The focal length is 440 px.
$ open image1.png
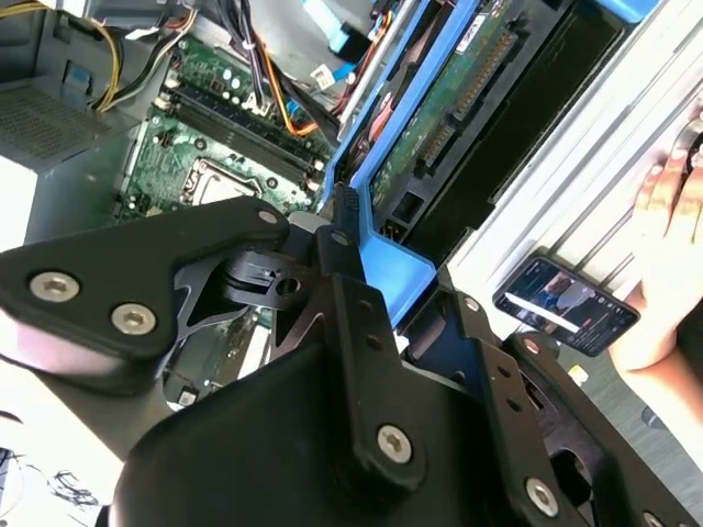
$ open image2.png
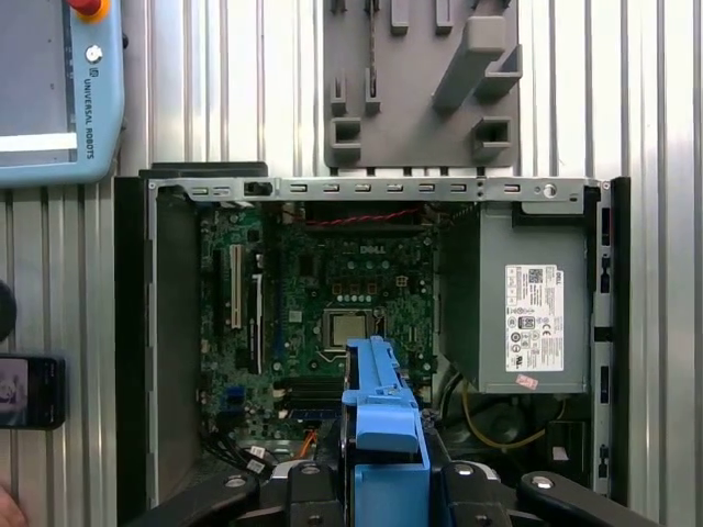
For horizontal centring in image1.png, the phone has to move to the left.
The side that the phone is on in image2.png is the left.
